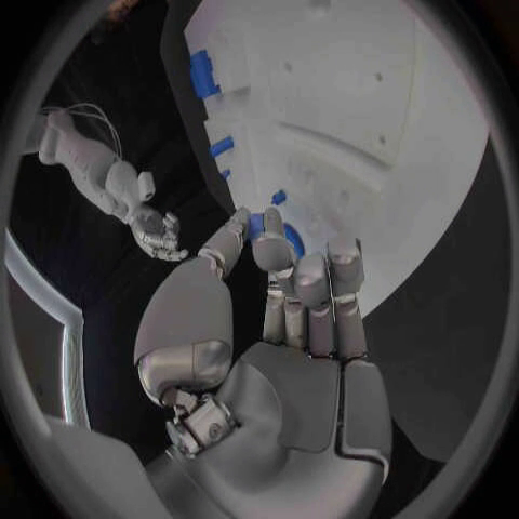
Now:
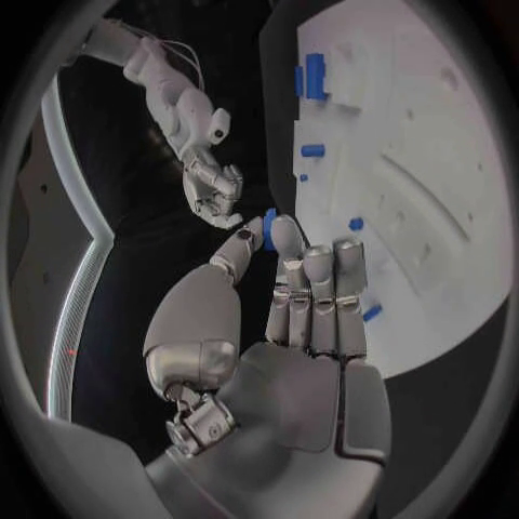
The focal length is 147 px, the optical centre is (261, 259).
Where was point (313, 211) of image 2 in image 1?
[245, 200]
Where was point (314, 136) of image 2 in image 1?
[223, 130]
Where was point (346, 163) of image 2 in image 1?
[254, 144]
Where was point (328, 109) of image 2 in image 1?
[225, 99]
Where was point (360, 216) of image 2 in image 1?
[281, 189]
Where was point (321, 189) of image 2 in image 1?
[243, 178]
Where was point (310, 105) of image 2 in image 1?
[212, 101]
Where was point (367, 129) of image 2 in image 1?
[260, 102]
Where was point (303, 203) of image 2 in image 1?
[236, 196]
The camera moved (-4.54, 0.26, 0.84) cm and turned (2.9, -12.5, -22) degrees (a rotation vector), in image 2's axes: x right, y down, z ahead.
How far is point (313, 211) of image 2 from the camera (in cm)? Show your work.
Match in image 1: (245, 200)
Lens distortion: too large to triangulate
Depth by eye ≈ 31.9 cm
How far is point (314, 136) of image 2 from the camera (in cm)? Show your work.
Match in image 1: (223, 130)
Lens distortion: too large to triangulate
Depth by eye ≈ 21.5 cm
